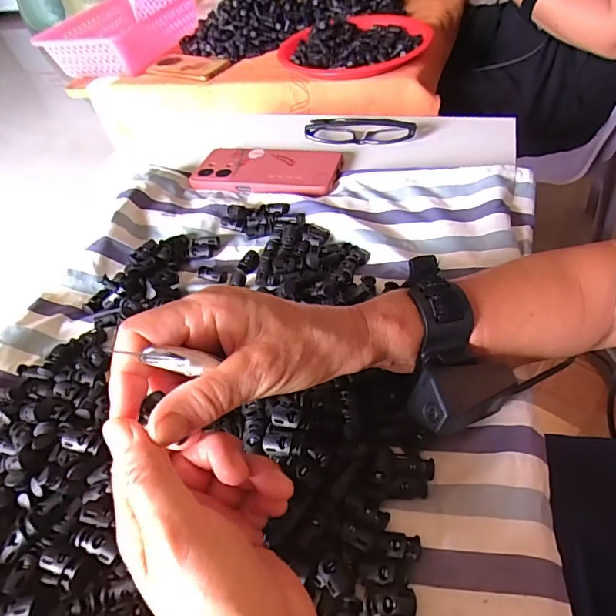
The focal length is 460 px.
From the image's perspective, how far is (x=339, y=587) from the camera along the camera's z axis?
23.5cm

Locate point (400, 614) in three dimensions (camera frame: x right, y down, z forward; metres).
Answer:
(0.048, 0.157, 0.233)

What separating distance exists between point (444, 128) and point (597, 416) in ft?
1.477

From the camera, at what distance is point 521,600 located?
233 mm

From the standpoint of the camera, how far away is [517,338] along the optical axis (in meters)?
0.287

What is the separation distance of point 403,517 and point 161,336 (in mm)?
173

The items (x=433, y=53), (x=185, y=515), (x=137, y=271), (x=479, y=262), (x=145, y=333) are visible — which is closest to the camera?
(x=185, y=515)

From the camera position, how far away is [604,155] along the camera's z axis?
2.832ft

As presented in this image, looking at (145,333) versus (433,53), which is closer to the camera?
(145,333)

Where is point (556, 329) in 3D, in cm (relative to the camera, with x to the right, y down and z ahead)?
(16.4, 1.4, 29.2)

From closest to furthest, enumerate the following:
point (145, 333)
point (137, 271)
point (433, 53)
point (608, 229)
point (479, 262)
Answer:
point (145, 333) → point (479, 262) → point (137, 271) → point (433, 53) → point (608, 229)

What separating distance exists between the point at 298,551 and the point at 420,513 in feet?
0.243

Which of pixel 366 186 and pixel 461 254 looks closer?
pixel 461 254

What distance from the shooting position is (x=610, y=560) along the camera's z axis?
1.047 ft

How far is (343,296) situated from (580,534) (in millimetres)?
257

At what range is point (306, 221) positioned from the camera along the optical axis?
0.462 meters

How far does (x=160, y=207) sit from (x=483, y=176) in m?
0.339

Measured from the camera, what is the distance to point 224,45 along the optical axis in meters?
0.904

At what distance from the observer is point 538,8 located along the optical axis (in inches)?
28.29

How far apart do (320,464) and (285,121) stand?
506 millimetres

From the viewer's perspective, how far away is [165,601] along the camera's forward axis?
178 millimetres

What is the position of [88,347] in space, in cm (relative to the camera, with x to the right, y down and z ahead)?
(-17.8, 3.2, 39.1)

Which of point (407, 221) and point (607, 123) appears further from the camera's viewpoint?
point (607, 123)
